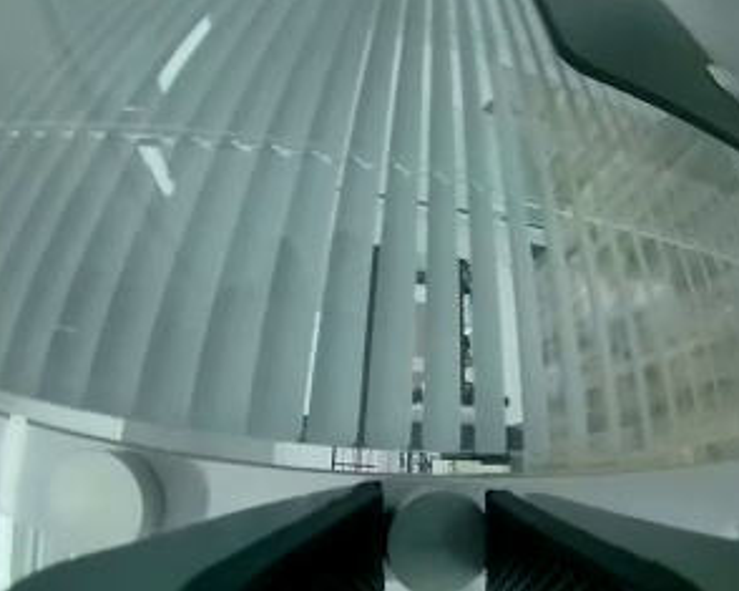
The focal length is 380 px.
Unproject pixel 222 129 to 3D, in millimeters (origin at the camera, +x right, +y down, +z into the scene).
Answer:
(-81, -90, 197)

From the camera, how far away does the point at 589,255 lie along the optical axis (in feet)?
0.598

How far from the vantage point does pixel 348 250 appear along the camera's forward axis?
0.559 ft

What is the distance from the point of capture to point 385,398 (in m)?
0.142

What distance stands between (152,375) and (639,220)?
269mm

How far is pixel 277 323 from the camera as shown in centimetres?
15.3

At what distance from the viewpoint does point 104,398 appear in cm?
13.1

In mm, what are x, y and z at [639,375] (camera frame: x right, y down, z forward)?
(131, 39, 154)

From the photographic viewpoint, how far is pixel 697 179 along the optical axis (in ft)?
0.729

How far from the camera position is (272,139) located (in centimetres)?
19.6

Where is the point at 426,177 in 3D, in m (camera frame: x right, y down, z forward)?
(0.029, -0.063, 0.194)

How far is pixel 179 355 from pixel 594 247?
207 millimetres

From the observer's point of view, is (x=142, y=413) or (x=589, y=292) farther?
(x=589, y=292)

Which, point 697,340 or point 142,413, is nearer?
point 142,413

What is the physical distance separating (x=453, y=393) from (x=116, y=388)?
13.1cm

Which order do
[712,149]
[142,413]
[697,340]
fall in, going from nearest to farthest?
[142,413]
[697,340]
[712,149]

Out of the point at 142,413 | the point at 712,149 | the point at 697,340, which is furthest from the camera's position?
the point at 712,149

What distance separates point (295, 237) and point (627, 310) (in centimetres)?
17.0

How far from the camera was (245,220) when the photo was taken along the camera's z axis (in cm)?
17.3

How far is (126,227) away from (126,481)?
0.381ft

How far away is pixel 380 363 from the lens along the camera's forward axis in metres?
0.149

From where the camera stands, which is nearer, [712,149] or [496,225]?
[496,225]
